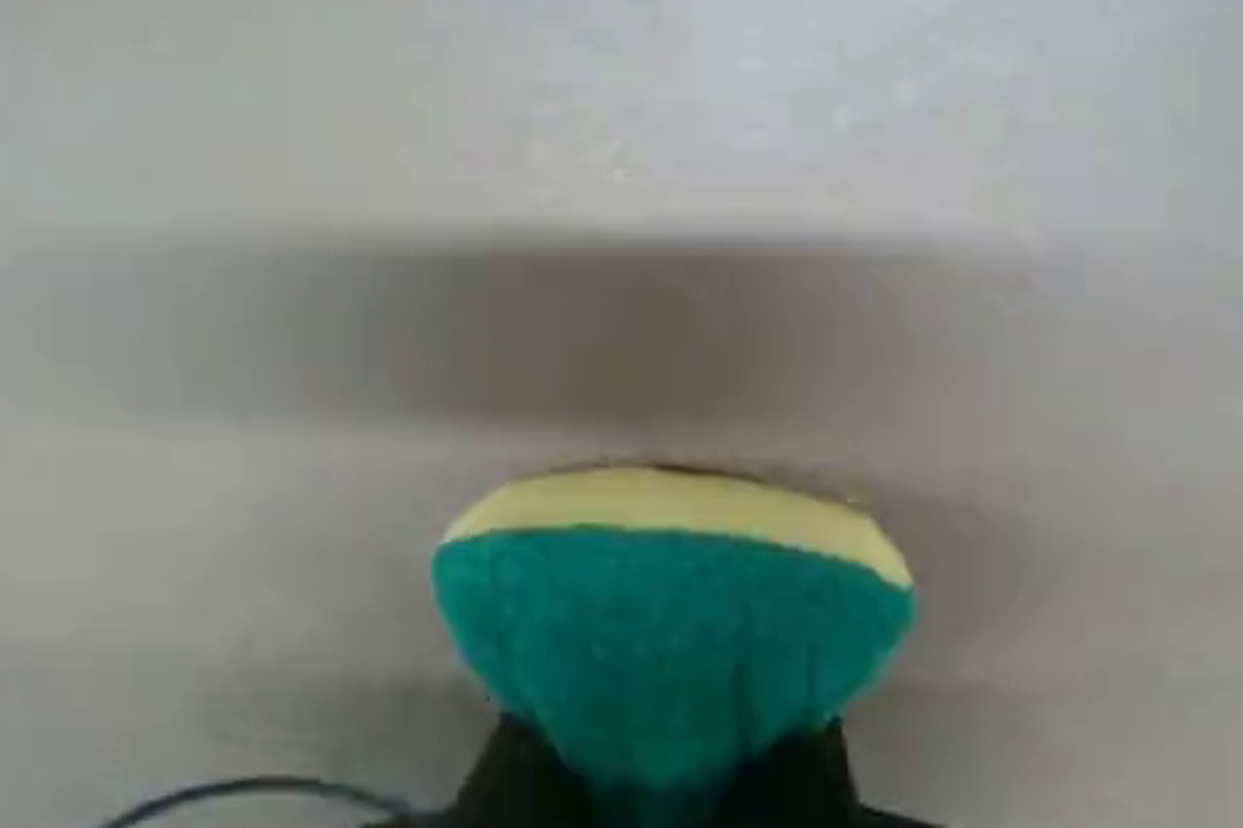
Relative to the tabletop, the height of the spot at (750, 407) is 0 centimetres.
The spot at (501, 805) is 6 centimetres above the tabletop.
